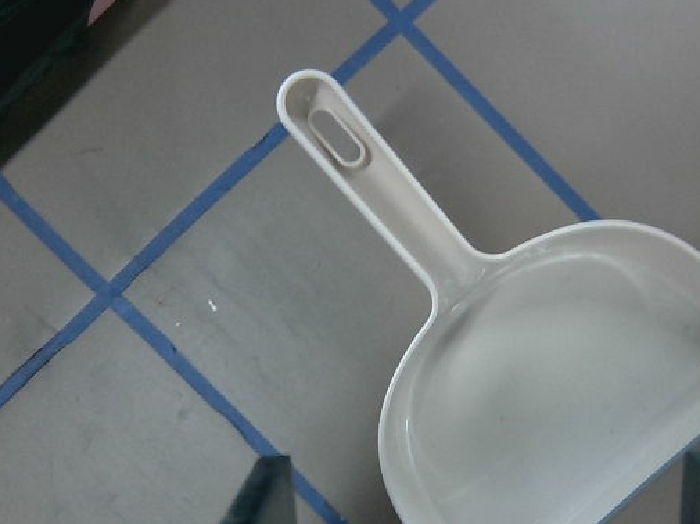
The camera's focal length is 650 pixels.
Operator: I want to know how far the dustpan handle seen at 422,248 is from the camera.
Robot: Roughly 0.352 metres.
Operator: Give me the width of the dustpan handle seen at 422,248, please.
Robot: 0.033 metres wide.
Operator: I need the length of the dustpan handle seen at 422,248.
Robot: I'd say 0.142 metres.
